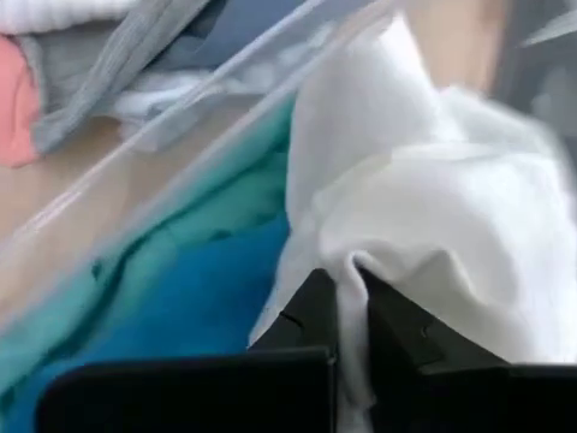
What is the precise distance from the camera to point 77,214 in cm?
21.9

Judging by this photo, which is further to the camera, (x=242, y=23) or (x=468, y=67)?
(x=468, y=67)

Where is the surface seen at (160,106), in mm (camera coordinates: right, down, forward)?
(-69, -59, 215)

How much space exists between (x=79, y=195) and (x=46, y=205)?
0.02 metres

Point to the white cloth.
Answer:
(458, 229)

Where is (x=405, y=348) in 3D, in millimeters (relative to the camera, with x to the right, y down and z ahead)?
(19, 22, 62)

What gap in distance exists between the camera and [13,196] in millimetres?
208

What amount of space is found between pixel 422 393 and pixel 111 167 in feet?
0.69

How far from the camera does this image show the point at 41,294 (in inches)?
8.56

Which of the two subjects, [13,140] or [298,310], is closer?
[298,310]

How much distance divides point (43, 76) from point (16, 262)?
0.318 feet

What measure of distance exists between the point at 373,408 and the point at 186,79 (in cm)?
19.5

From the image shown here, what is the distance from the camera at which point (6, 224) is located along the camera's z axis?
0.21 metres

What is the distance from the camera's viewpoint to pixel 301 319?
7.4cm

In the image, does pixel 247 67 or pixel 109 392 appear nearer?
pixel 109 392

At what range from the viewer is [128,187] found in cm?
22.6

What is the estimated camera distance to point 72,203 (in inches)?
8.57

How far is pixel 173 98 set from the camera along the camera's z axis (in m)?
0.22
